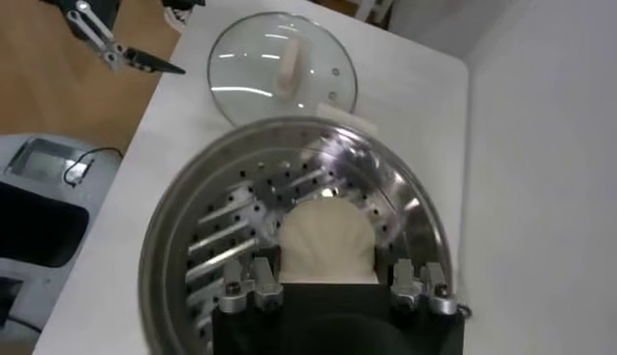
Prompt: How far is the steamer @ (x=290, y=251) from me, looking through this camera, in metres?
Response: 0.228 m.

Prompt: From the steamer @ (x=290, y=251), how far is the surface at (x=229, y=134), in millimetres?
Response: 145 mm.

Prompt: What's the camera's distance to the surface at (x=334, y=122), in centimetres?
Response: 33.9 cm.

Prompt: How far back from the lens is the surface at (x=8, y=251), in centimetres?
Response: 75.2 cm.

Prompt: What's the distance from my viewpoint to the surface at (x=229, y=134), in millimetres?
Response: 315 mm.

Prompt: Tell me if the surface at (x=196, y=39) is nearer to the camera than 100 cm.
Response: Yep.

